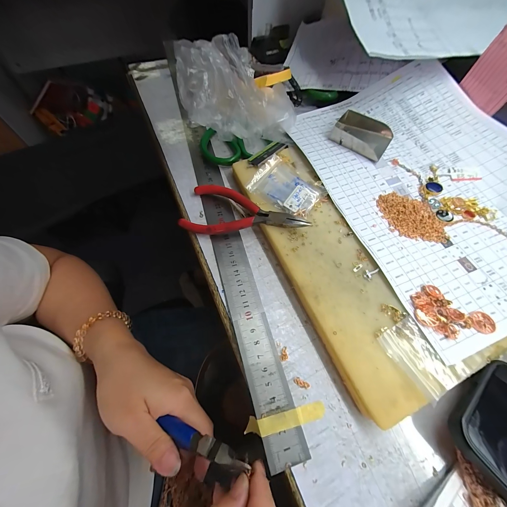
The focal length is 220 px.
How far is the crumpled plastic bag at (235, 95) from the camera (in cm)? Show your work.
Edges: (181, 102), (292, 103)
Real span parallel to the image plane ~ 12.1 cm
Apparent span = sqrt((292 - 181)**2 + (103 - 102)**2) = 111 px
Depth = focal length * real span / apparent span = 220 * 12.1 / 111 = 24.0 cm
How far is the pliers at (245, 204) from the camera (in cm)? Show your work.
Edges: (178, 222), (310, 222)
Real span parallel to the image plane ~ 13.2 cm
Apparent span = 310 - 178 = 132 px
Depth = focal length * real span / apparent span = 220 * 13.2 / 132 = 22.0 cm
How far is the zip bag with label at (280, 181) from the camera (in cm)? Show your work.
Edges: (257, 168), (311, 209)
Real span parallel to the image plane ~ 6.8 cm
Apparent span = sqrt((311 - 257)**2 + (209 - 168)**2) = 68 px
Depth = focal length * real span / apparent span = 220 * 6.8 / 68 = 22.0 cm
